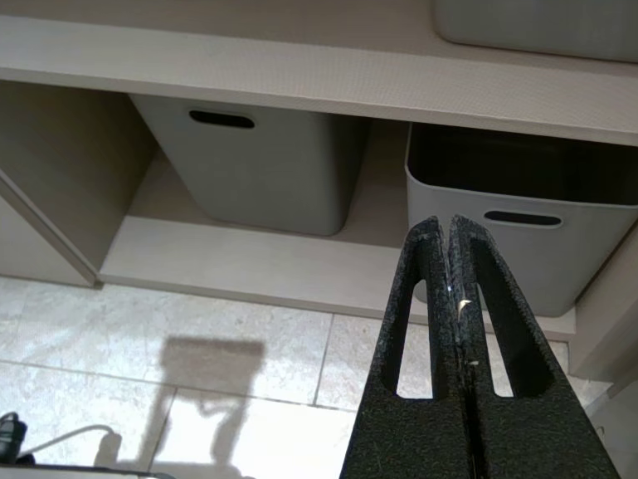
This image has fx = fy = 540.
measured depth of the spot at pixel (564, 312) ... 724 mm
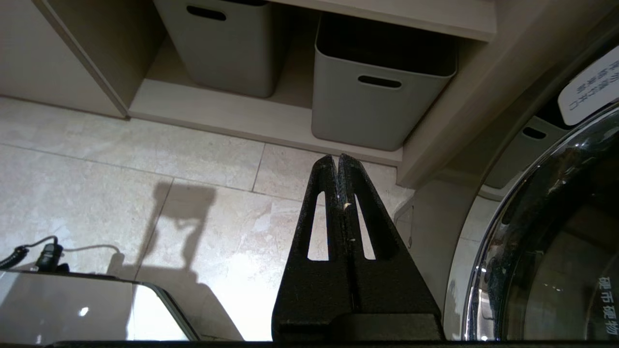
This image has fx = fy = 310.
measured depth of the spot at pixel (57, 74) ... 696 mm
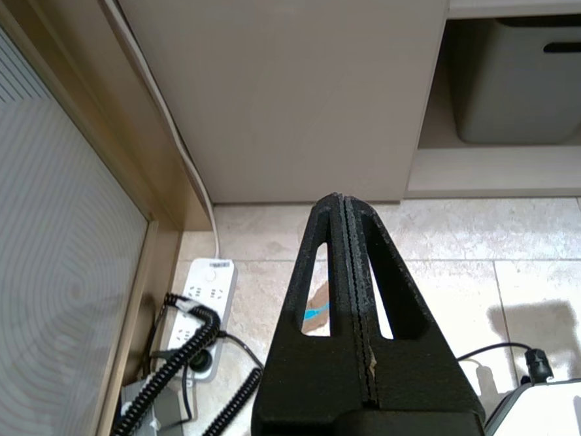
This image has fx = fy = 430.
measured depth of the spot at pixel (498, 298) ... 781 mm
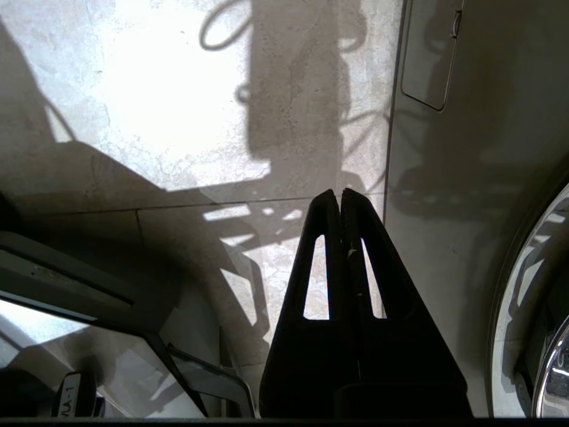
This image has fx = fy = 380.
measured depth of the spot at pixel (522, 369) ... 320 mm
